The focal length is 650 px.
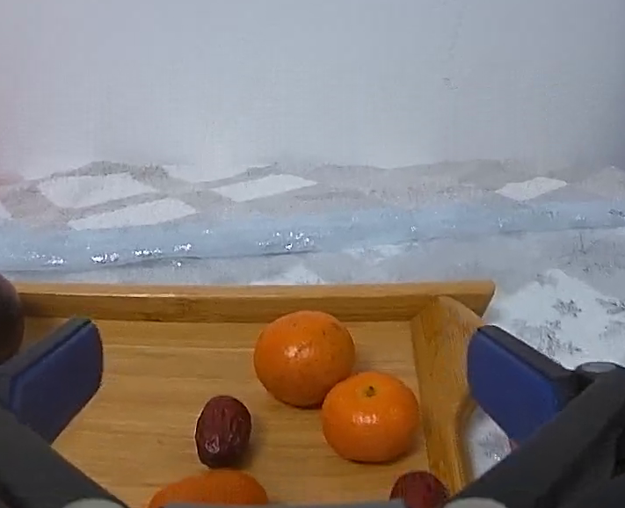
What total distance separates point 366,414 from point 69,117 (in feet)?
1.766

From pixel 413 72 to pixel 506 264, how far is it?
29.9 centimetres

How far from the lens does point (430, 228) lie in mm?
455

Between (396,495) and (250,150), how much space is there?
0.505 m

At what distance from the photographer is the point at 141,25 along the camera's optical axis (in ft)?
2.012

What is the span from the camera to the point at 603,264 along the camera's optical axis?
1.322 ft

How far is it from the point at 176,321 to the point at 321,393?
106 millimetres

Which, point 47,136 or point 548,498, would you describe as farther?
point 47,136

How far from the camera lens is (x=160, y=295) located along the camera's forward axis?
1.102 feet

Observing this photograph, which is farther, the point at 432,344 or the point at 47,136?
the point at 47,136

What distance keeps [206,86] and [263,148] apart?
0.286 ft

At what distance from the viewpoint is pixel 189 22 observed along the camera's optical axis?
61.4 cm

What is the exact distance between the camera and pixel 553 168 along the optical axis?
0.615 meters

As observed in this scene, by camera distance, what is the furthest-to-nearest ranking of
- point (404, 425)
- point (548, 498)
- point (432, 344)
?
point (432, 344)
point (404, 425)
point (548, 498)

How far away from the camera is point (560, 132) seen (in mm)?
667

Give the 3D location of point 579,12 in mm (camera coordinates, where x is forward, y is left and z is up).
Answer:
(611, -282, 244)

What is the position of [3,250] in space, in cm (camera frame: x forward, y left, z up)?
(41.5, 21.1, -0.2)

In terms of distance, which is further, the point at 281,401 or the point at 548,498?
the point at 281,401

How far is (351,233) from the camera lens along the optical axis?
452 mm

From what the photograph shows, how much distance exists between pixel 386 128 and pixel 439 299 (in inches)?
14.74

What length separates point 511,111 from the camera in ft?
2.158

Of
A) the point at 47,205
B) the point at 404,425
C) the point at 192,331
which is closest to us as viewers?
the point at 404,425

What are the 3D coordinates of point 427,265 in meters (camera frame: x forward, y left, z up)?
(0.411, -0.073, -0.008)
